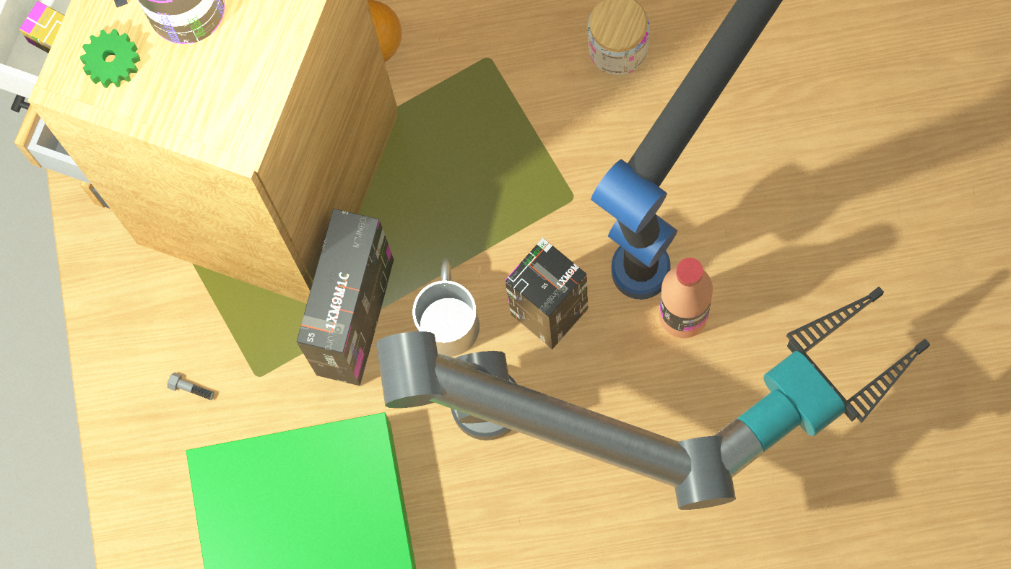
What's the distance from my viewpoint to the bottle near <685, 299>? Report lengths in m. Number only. 2.85
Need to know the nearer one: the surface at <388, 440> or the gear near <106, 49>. gear near <106, 49>
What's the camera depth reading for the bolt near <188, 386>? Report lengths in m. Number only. 3.00
